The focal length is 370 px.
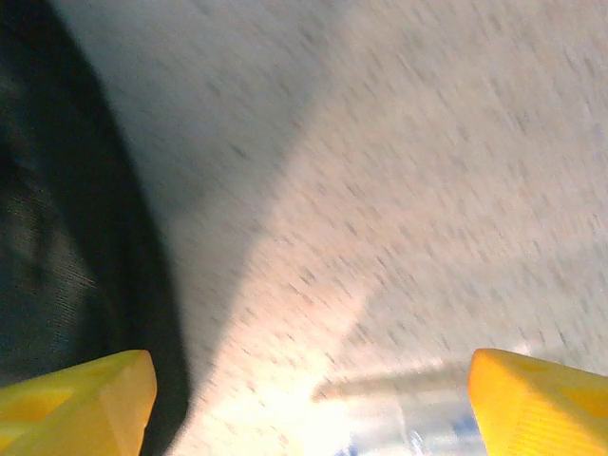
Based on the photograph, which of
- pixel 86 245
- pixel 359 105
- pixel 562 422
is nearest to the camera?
pixel 562 422

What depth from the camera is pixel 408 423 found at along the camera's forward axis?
0.174 metres

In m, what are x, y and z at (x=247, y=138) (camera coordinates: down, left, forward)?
(-0.043, 0.027, 0.171)

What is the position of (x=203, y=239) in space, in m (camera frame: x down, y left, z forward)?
(0.004, 0.049, 0.180)

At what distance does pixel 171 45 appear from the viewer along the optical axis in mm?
172

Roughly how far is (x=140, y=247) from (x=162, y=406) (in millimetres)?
77

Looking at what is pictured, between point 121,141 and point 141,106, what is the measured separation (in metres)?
0.019

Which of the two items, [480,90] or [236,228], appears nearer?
[480,90]

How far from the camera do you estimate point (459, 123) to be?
156 mm

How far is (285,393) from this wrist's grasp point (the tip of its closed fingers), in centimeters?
10.1

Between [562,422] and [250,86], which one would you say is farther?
[250,86]

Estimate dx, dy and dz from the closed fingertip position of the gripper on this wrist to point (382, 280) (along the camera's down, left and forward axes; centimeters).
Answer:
(-1.2, -3.4, 7.6)

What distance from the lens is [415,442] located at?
174 mm

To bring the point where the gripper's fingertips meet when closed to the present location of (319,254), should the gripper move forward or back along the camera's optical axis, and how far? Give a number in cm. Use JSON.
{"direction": "forward", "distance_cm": 7.9}

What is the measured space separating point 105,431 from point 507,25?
0.621ft

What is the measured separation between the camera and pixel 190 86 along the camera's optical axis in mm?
172

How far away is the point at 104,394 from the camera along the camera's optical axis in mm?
73

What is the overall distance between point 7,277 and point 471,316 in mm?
186

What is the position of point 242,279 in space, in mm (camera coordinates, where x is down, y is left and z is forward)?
(23, 30, 180)

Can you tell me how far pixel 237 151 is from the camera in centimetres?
17.3

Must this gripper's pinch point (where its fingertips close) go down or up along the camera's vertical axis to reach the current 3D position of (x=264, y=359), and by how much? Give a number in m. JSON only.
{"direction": "down", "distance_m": 0.028}

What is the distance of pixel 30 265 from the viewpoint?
0.438ft

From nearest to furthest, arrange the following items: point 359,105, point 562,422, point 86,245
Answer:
point 562,422, point 86,245, point 359,105

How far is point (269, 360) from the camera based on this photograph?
18.2cm

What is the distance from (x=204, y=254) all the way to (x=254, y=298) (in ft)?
0.106

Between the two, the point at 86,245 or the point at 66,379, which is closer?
the point at 66,379

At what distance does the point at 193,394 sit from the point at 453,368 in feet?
0.425
